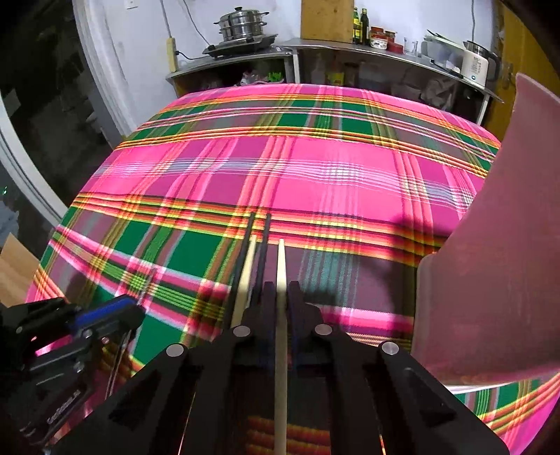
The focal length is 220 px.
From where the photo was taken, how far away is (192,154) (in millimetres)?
233

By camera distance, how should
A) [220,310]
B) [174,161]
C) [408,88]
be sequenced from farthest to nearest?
[408,88], [174,161], [220,310]

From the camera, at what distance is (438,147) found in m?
0.204

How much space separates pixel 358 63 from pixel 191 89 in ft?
3.434

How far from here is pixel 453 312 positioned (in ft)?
0.248

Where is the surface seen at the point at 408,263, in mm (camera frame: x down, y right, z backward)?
(20, 90, -130)

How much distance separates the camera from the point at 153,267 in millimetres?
152

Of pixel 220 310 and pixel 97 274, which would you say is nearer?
pixel 220 310

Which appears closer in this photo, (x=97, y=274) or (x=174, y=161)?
(x=97, y=274)

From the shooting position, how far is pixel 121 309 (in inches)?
4.39

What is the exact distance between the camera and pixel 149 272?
150 millimetres

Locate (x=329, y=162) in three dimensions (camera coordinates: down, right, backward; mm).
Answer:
(-69, 48, -193)

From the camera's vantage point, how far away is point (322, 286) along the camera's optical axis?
13.0 cm

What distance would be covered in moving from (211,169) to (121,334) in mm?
173

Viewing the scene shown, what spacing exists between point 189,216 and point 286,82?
1026 millimetres

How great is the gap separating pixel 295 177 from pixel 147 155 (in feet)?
0.754

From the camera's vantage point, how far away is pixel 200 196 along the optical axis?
0.616ft
